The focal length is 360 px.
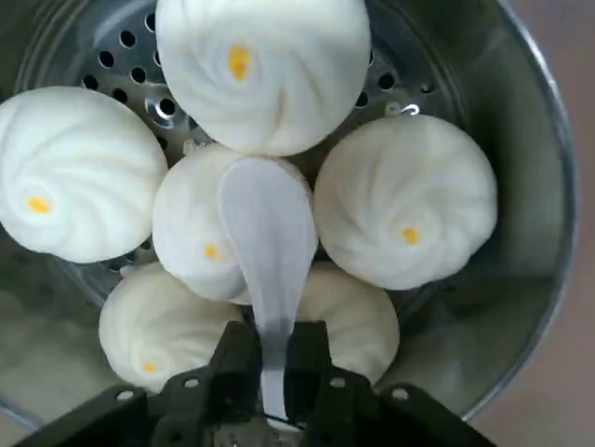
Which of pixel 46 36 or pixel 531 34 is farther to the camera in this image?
pixel 46 36

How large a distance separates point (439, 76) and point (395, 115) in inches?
0.95

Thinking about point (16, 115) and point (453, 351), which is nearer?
point (16, 115)

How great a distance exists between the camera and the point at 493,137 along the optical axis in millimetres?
147

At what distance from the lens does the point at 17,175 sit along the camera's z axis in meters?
0.137

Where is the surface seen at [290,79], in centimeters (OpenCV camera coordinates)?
(-0.3, -4.9, 12.0)

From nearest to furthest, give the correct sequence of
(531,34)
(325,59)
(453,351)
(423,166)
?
(531,34) → (325,59) → (423,166) → (453,351)

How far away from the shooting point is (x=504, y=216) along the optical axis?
0.150m

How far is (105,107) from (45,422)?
5.79 inches

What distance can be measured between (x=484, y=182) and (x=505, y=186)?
11mm

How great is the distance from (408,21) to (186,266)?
14.0cm

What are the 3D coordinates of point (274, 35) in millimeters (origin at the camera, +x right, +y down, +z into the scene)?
(-8, -60, 113)

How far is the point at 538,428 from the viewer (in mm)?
321

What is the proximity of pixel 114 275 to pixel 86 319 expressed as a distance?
0.112 ft

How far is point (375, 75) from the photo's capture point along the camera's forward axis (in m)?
0.162

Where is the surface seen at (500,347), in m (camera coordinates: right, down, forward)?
(0.080, 0.048, 0.143)

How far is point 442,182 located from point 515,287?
0.167 feet

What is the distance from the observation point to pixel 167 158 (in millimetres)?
181

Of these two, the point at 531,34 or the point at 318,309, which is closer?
the point at 531,34

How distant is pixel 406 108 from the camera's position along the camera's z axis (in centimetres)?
16.7

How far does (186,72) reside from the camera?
126mm

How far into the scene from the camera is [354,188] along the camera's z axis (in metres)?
0.147

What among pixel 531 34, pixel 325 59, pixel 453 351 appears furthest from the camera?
pixel 453 351
